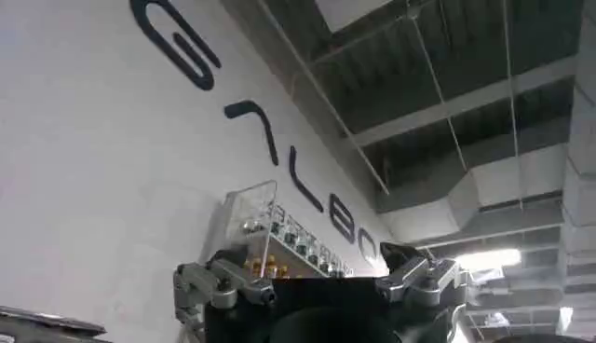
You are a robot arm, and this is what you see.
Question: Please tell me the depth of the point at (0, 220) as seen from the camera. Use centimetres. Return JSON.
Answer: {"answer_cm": 83.4}

